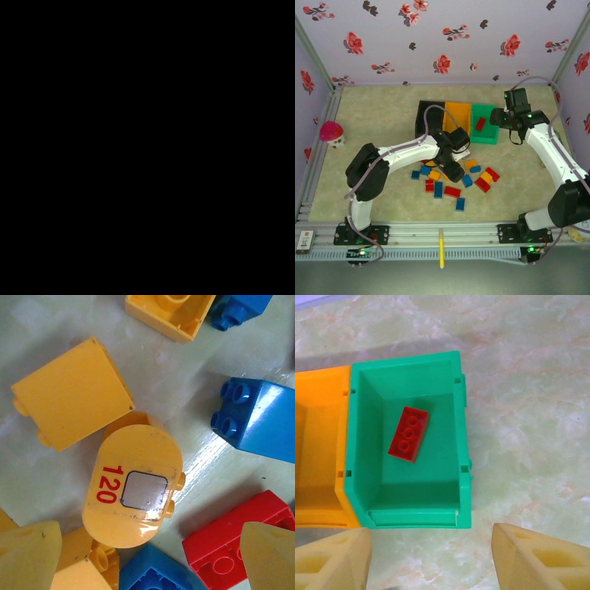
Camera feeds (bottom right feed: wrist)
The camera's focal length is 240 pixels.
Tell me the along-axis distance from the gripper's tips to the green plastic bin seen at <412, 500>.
About 16.8cm
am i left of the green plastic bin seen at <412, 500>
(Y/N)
N
